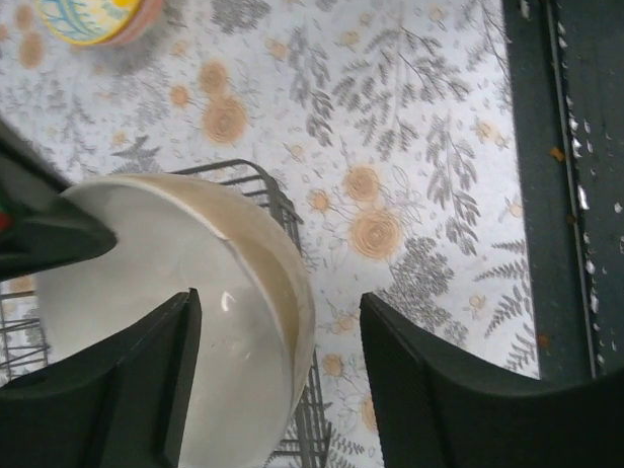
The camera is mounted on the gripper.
What is the distance between the camera and pixel (x=289, y=204)?
roughly 37.9 centimeters
Please compute the straight-line distance between pixel (x=230, y=306) and pixel (x=311, y=135).
roughly 22.3 centimeters
Ranking pixel (x=311, y=135) and pixel (x=615, y=245) by distance from the camera, which comes out farther?
pixel (x=311, y=135)
